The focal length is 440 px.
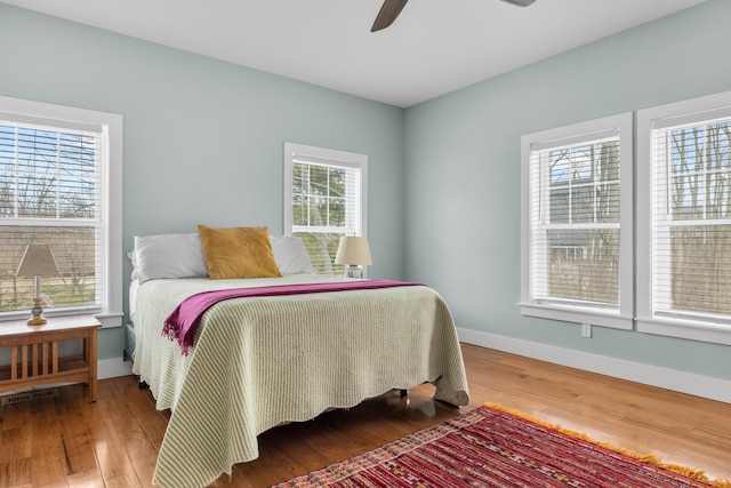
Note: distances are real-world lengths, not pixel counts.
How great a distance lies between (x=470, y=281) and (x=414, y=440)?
2597mm

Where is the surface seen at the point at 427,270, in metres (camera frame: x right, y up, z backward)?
(0.72, -0.31, -5.16)

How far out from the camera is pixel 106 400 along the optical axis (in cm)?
293

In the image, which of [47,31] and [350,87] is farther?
[350,87]

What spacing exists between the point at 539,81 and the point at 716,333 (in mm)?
2469

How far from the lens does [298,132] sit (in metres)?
4.51

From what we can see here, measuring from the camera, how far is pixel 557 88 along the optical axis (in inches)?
154

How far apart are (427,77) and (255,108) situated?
68.2 inches

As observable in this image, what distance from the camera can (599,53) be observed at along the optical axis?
363 cm

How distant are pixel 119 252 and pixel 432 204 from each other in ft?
10.5

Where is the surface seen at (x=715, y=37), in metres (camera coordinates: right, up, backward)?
(2.39, 1.41, -3.03)

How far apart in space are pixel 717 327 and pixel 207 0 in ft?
13.5

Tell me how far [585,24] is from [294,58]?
2.40 metres

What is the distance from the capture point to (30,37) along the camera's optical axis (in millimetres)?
3162

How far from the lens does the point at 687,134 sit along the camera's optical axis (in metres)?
3.19

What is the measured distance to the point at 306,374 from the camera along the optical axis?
2.20m

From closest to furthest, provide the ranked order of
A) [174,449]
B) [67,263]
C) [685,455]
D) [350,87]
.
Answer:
1. [174,449]
2. [685,455]
3. [67,263]
4. [350,87]

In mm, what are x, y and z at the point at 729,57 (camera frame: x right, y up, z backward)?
(2436, 1247, -2971)

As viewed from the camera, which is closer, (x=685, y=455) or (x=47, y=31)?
(x=685, y=455)

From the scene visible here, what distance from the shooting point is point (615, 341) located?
3535 millimetres

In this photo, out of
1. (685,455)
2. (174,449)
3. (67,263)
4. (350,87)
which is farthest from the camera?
(350,87)

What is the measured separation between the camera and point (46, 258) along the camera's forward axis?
9.26 feet

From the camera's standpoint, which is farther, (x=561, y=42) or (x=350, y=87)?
(x=350, y=87)
